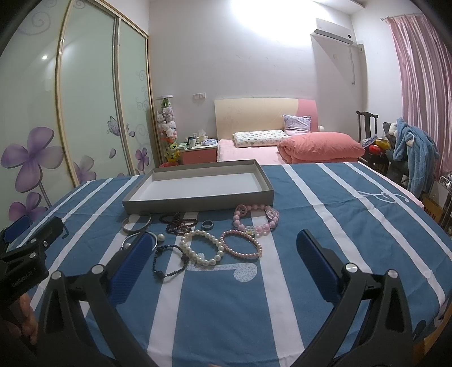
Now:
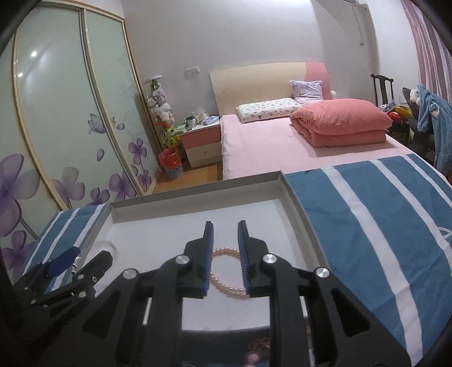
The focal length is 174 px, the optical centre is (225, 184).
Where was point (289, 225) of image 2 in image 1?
[256, 181]
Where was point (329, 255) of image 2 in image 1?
[275, 190]
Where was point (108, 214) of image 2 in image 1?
[150, 175]
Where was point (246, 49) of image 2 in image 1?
[248, 83]
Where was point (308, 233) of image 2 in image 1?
[264, 177]
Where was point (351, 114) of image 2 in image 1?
[326, 144]
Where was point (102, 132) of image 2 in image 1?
[117, 135]
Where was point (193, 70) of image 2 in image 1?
[200, 95]
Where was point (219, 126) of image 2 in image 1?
[216, 147]
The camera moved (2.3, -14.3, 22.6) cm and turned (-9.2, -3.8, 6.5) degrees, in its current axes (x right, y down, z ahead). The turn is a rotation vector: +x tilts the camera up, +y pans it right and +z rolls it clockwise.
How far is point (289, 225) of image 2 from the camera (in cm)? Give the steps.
In image 1: (256, 181)
Lens distortion: too large to triangulate
Depth by eye: about 20.7 cm
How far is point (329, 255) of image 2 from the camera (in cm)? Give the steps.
In image 1: (275, 190)
Lens distortion: too large to triangulate
Depth by eye: about 15.7 cm
